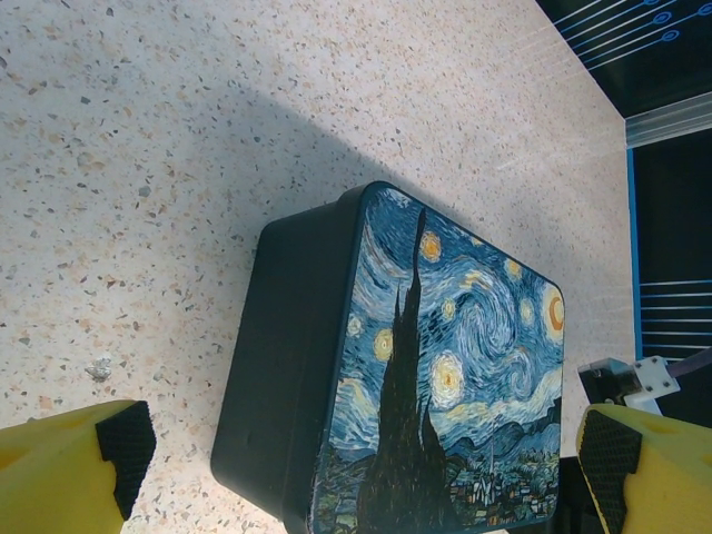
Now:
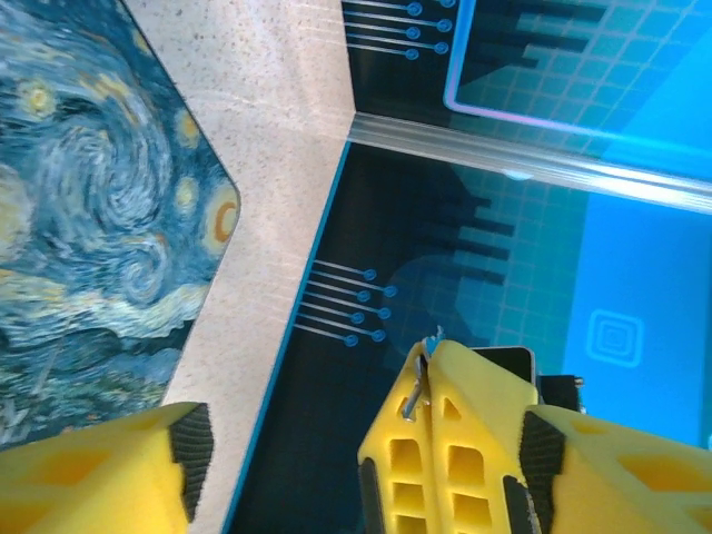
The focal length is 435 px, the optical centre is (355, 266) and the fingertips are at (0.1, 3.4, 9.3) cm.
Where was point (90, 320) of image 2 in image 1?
[502, 419]
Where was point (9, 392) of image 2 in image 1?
[480, 473]
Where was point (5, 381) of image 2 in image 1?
[477, 466]
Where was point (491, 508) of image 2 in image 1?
out of view
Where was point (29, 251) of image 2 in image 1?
[466, 390]
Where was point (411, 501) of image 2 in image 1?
out of view
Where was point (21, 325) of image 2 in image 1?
[475, 432]
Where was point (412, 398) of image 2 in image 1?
out of view
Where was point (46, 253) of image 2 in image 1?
[473, 387]
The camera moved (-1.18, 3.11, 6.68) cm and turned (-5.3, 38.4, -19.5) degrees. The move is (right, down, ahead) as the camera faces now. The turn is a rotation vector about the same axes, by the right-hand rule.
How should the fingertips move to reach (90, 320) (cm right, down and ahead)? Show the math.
Same point in image 1: (502, 419)
Lens distortion: too large to triangulate
Depth ≈ 13.3 cm
Right of the camera = (x - centre x) * depth / focal length = (90 - 355) * 13.3 / 435 = -8.1 cm
Down from the camera = (y - centre y) * depth / focal length = (320 - 266) * 13.3 / 435 = 1.7 cm
Offset = (right, down, depth) - fingertips = (-8.1, 1.7, 13.3) - (0.1, 3.4, 9.3) = (-8.2, -1.7, 4.0) cm
Between the fingers? no
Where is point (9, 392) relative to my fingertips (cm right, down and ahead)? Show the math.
Same point in image 1: (480, 473)
Lens distortion: small
Without the rotation = (480, 473) rotated by (5.3, -38.4, 19.5) degrees = (106, 420)
Parallax in x = 106 - 9 = 97 px
Pixels from centre = 106 - 355 = -249 px
Depth = (focal length * move right - pixels from centre * move ahead) / parallax = (435 * (-1.18) - (-249) * 6.68) / 97 = (-513.3 - (-1663.32)) / 97 = 1150.02 / 97 = 11.9 cm
Right of the camera = (x - centre x) * depth / focal length = (9 - 355) * 11.9 / 435 = -9.5 cm
Down from the camera = (y - centre y) * depth / focal length = (392 - 266) * 11.9 / 435 = 3.4 cm
Offset = (right, down, depth) - fingertips = (-9.5, 3.4, 11.9) - (0.1, 3.4, 9.3) = (-9.6, 0.0, 2.6) cm
Between the fingers? no
